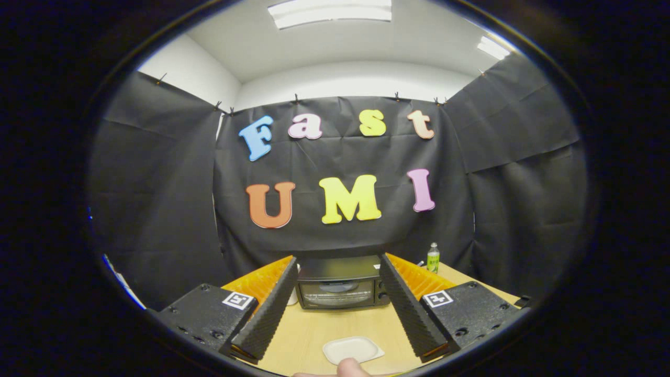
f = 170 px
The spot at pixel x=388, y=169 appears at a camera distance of 42.4 inches.
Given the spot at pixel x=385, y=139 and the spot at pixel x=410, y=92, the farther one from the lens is the spot at pixel x=410, y=92.
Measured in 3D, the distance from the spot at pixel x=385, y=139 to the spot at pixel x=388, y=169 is 10.6 inches.
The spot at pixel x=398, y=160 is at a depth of 42.9 inches.
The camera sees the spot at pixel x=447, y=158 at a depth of 42.7 inches.
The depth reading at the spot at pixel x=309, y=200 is 39.2 inches.
